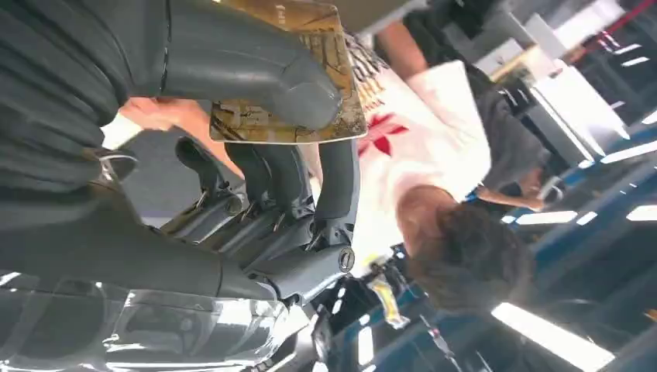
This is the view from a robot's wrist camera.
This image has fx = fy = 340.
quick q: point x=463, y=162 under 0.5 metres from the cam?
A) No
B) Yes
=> A
